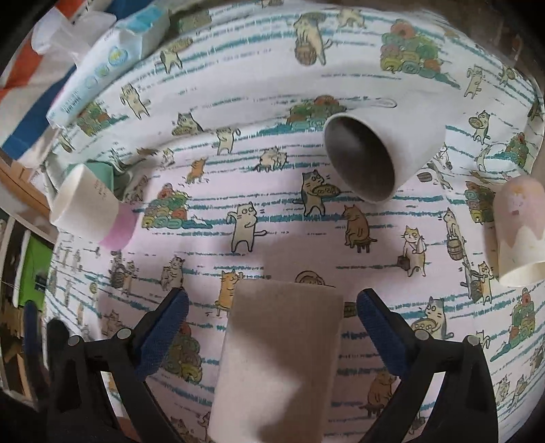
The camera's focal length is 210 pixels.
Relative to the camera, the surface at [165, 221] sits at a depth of 22.1 cm.
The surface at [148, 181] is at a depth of 25.7 cm.
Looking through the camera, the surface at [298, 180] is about 20.4 cm away.
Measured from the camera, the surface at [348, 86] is 15.6 cm away.
